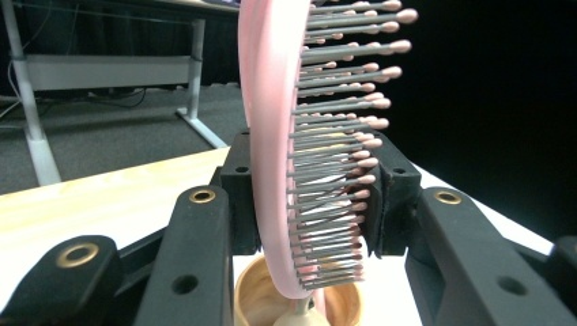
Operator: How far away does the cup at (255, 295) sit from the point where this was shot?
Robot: 16.9cm
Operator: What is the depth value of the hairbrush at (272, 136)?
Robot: 6.7cm
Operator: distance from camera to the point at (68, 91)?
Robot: 161.8cm
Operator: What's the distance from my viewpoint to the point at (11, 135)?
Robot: 131.5cm
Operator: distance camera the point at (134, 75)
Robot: 147.1cm
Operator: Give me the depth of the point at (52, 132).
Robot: 138.8cm
